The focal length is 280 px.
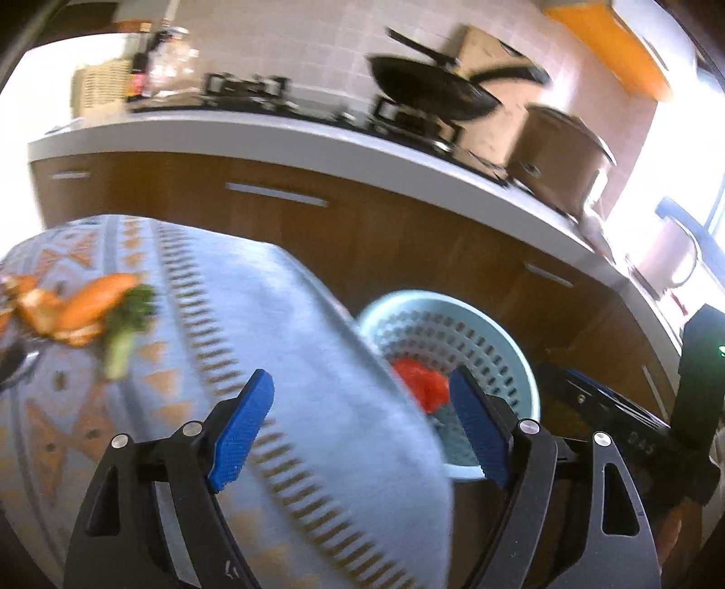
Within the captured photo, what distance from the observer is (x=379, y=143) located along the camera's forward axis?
1.118 feet

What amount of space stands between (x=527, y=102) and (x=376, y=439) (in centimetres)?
102.1

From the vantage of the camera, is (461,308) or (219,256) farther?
(461,308)

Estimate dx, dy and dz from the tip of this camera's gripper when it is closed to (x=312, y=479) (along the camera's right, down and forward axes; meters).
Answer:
(-0.031, 0.078, 0.015)

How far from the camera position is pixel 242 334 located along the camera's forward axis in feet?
0.667

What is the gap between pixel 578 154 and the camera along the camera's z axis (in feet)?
1.376

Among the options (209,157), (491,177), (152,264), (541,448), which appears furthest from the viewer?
(491,177)

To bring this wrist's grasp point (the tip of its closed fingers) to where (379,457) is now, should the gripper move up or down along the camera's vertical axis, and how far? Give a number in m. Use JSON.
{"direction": "down", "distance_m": 0.074}

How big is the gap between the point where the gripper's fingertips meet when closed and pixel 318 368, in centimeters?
8.5

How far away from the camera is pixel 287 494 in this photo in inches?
5.21

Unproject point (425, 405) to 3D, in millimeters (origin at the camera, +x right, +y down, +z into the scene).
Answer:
(97, 161, 396)

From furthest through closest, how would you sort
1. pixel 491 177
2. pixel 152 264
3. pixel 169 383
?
pixel 491 177
pixel 152 264
pixel 169 383

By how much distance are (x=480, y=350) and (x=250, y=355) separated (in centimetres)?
35.6

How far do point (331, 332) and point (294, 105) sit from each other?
1.274ft

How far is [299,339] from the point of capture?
0.218 metres

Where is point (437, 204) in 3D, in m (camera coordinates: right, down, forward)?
(0.103, -0.132, 0.358)

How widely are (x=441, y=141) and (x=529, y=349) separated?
0.541 m

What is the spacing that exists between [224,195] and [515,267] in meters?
0.496

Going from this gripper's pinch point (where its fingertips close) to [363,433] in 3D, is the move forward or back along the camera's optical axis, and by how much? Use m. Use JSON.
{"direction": "forward", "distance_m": 0.049}

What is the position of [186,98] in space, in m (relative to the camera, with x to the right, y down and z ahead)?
(-0.388, -0.443, 0.398)

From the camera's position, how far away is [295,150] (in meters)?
0.307

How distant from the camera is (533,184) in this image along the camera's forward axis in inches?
20.39

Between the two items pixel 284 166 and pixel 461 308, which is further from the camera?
pixel 461 308

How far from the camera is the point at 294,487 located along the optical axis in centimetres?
13.8

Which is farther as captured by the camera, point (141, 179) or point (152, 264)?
point (141, 179)

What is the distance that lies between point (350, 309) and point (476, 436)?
439 mm

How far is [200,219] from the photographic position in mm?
382
